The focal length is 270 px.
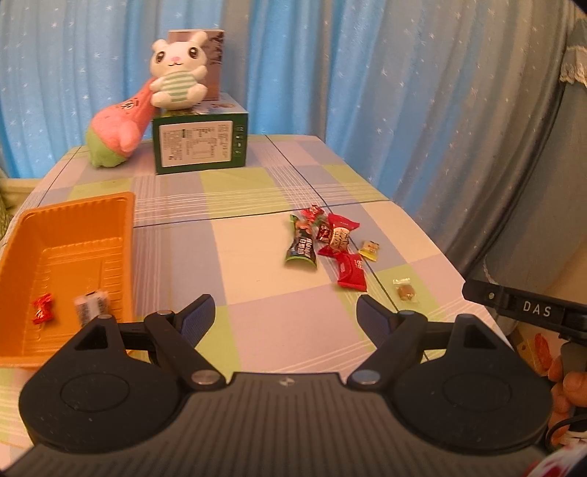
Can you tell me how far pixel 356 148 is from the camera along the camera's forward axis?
0.97m

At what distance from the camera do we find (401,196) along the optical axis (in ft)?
3.72

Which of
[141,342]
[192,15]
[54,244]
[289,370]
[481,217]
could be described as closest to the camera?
[141,342]

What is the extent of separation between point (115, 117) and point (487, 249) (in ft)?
5.41

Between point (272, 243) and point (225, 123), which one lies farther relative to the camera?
point (225, 123)

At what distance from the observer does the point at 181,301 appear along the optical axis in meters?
0.32

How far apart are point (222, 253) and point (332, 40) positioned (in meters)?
0.70

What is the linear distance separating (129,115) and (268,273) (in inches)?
19.77

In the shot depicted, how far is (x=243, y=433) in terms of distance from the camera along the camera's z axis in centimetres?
4.2

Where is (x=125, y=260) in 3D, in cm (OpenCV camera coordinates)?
(-18.1, 3.1, 27.0)

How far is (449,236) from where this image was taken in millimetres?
1130

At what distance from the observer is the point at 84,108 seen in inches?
28.62

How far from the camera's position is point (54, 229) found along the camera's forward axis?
0.32 m

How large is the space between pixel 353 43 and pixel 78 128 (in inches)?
41.52

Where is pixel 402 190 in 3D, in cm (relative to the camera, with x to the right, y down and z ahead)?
(50.6, -18.3, 111.6)

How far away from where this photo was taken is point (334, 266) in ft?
1.34

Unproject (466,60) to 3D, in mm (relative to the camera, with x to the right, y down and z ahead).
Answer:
(667, -638, 701)

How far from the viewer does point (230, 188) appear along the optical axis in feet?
1.75

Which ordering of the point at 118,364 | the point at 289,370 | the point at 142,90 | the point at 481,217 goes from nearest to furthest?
1. the point at 118,364
2. the point at 289,370
3. the point at 142,90
4. the point at 481,217

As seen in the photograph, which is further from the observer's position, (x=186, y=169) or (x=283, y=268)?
(x=186, y=169)

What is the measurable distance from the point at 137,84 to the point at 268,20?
0.49m

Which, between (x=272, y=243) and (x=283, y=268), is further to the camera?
(x=272, y=243)

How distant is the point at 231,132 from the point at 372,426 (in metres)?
0.58
